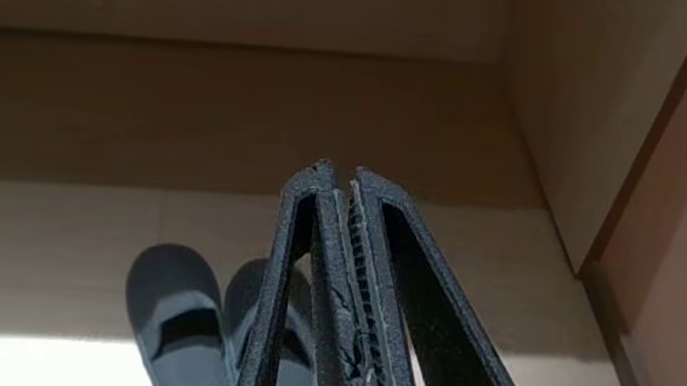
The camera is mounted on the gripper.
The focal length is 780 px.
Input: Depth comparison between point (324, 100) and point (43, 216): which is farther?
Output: point (324, 100)
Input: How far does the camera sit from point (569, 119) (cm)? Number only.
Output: 110.6
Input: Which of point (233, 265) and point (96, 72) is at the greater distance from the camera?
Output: point (96, 72)
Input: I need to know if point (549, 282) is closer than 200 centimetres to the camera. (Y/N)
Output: Y
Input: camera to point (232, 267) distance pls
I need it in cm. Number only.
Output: 98.8
